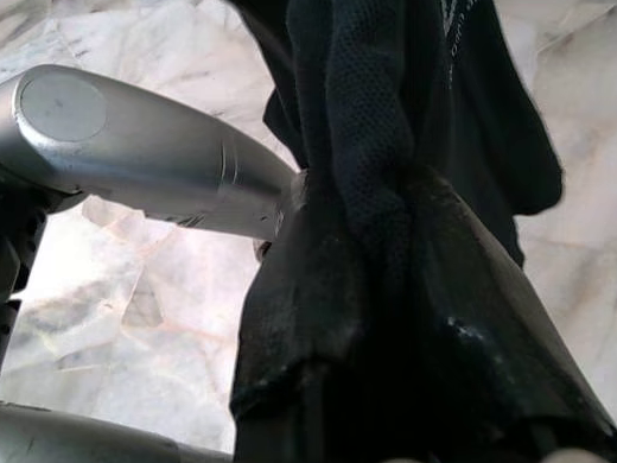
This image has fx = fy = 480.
So how far away from us is the point at (577, 147) in this picture? (Unit: inches) 34.5
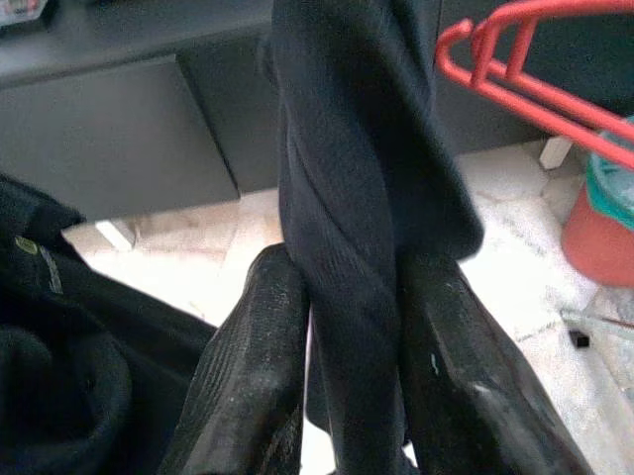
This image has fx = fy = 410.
So how far away from us is the point at (210, 168) in this picture? (Unit: inches) 28.7
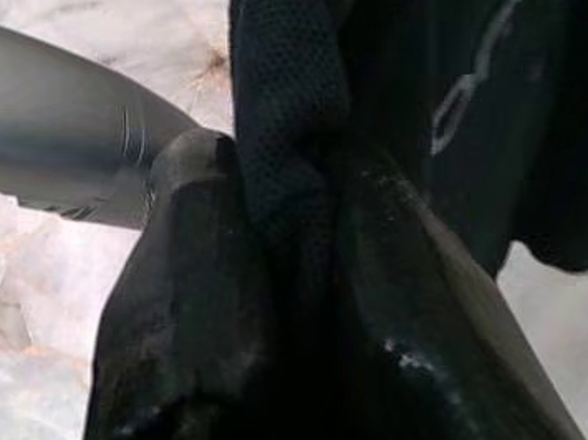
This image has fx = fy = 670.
So how far away from us is the point at (27, 91) in this picture? (Unit: inches) 12.4
